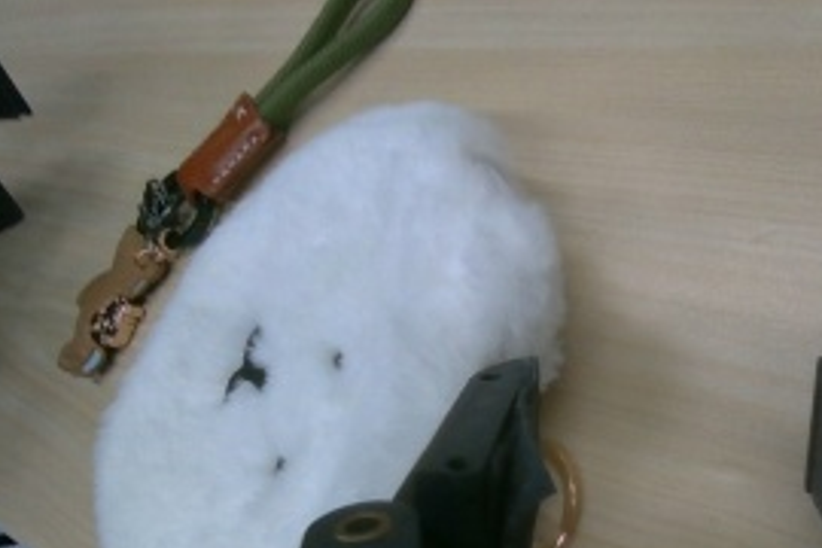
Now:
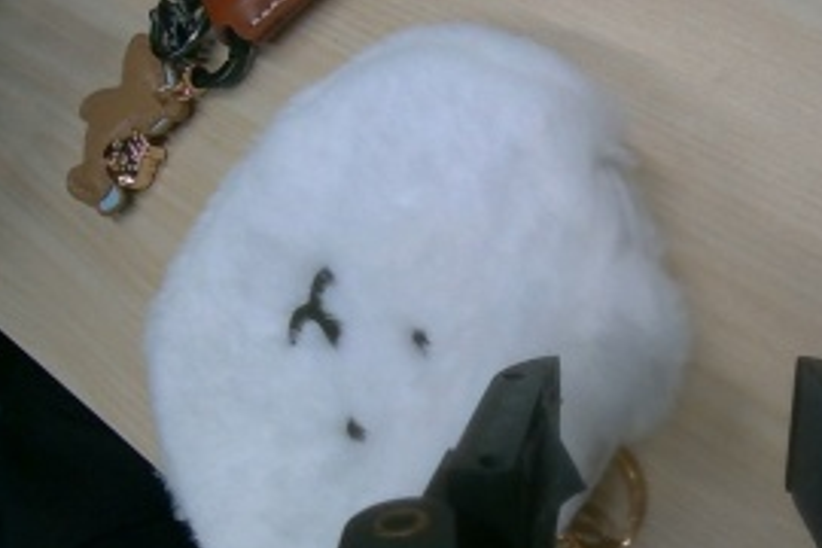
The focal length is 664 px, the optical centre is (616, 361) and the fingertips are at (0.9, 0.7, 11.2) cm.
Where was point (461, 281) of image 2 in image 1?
[365, 288]
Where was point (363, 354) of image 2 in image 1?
[285, 387]
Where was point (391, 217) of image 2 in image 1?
[305, 257]
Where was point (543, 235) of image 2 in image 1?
[430, 219]
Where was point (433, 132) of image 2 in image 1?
[336, 176]
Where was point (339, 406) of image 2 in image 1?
[265, 447]
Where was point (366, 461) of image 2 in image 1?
[286, 487]
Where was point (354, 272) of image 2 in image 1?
[276, 315]
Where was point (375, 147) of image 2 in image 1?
[292, 207]
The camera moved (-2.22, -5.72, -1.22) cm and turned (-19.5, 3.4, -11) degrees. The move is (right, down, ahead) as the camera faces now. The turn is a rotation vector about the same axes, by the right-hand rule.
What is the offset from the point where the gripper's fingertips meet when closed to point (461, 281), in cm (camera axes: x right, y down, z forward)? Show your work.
In image 1: (365, 288)
Lens distortion: small
With the camera's turn undone = (365, 288) rotated by (19.5, -3.4, 11) degrees = (331, -24)
Disparity in y = -24 - 281 = -305 px
Pixels from centre = -24 - 361 = -385 px
Depth = (focal length * move down - pixels from centre * move ahead) / disparity = (664 * (-5.72) - (-385) * (-1.22)) / (-305) = (-3798.08 - 469.7) / (-305) = -4267.78 / (-305) = 14.0 cm
Right of the camera = (x - centre x) * depth / focal length = (461 - 616) * 14.0 / 664 = -3.3 cm
Down from the camera = (y - centre y) * depth / focal length = (281 - 361) * 14.0 / 664 = -1.7 cm
Offset = (right, down, depth) - fingertips = (-3.3, -1.7, 14.0) - (0.9, 0.7, 11.2) = (-4.2, -2.4, 2.8) cm
Between the fingers? no
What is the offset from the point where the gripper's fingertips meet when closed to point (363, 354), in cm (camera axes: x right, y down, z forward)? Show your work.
In image 1: (285, 387)
Lens distortion: small
With the camera's turn undone = (285, 387) rotated by (19.5, -3.4, 11) degrees = (235, 77)
Disparity in y = 77 - 354 = -277 px
Pixels from centre = 77 - 361 = -284 px
Depth = (focal length * move down - pixels from centre * move ahead) / disparity = (664 * (-5.72) - (-284) * (-1.22)) / (-277) = (-3798.08 - 346.48) / (-277) = -4144.56 / (-277) = 15.0 cm
Right of the camera = (x - centre x) * depth / focal length = (363 - 616) * 15.0 / 664 = -5.7 cm
Down from the camera = (y - centre y) * depth / focal length = (354 - 361) * 15.0 / 664 = -0.2 cm
Offset = (right, down, depth) - fingertips = (-5.7, -0.2, 15.0) - (0.9, 0.7, 11.2) = (-6.6, -0.9, 3.8) cm
Between the fingers? no
